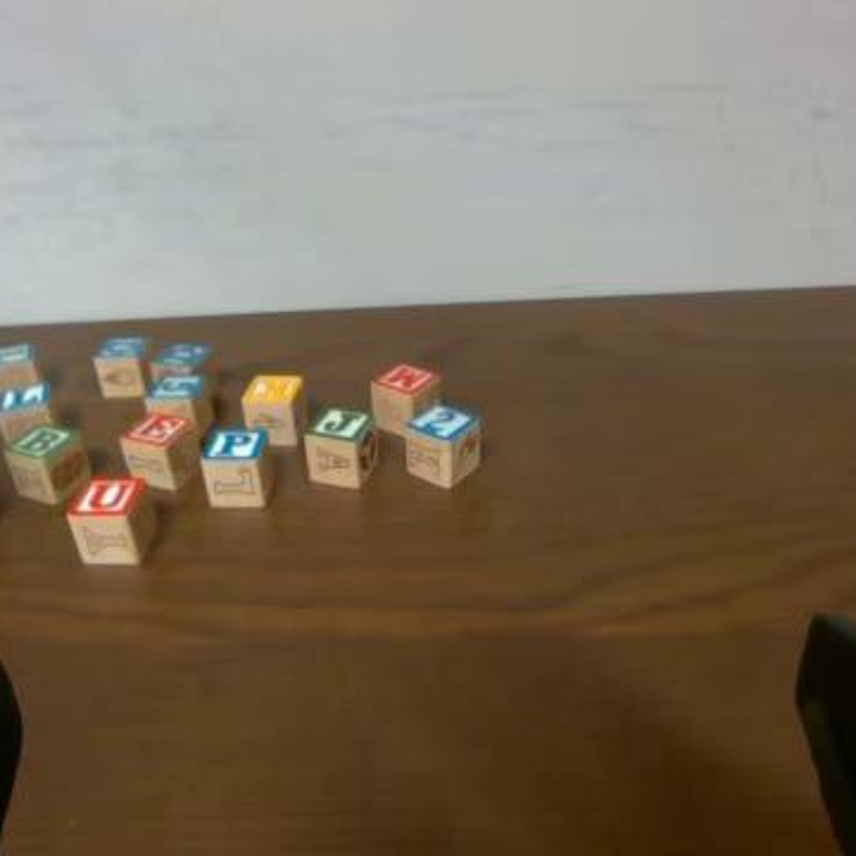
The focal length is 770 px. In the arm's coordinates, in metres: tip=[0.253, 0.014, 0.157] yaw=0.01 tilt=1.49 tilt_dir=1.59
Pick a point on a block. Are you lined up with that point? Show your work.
Block: at (110, 514)
Spot straight below the gripper: below the image
Gap right in the image ~ -0.138 m
Gap up in the image ~ 0.225 m
Image right, in the arm's axes = (cos(yaw), sin(yaw)) = (cos(0.01), sin(0.01)) = (1.000, 0.010)
Image up, in the arm's axes = (-sin(yaw), cos(yaw)) = (-0.010, 1.000)
Move = gap right * image right + gap up * image up = -0.138 * (1.000, 0.010) + 0.225 * (-0.010, 1.000) = (-0.140, 0.224) m
Target = tip + move = (0.253, 0.014) + (-0.140, 0.224) = (0.113, 0.238) m
Distance to move = sqrt((-0.140)**2 + 0.224**2) = 0.264 m
Lined up (within 0.02 m)? 0.264 >= 0.02, so no
